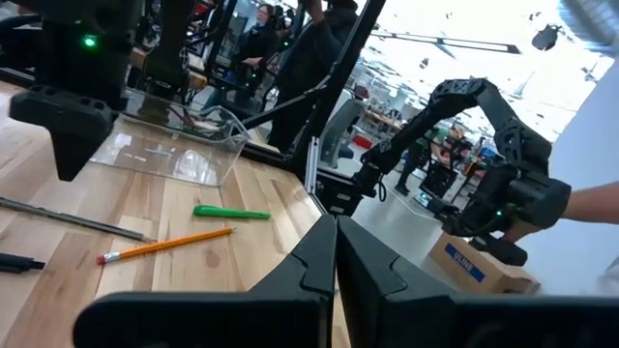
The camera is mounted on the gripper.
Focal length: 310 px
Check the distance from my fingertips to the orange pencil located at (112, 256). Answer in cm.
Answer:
Approx. 30.1 cm.
